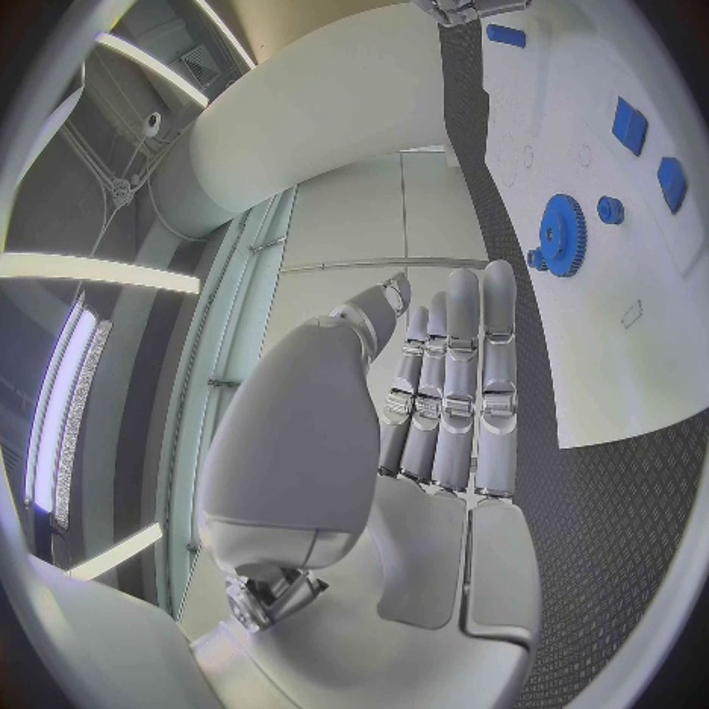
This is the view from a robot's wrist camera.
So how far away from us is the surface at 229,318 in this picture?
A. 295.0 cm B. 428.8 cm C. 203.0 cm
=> C
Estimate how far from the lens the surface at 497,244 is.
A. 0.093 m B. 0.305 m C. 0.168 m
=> B
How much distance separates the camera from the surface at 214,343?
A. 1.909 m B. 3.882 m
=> A
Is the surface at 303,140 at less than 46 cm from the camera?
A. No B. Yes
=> A
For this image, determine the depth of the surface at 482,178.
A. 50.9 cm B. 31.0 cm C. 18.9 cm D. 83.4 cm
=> B
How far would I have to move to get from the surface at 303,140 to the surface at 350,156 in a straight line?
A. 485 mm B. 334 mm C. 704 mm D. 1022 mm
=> B
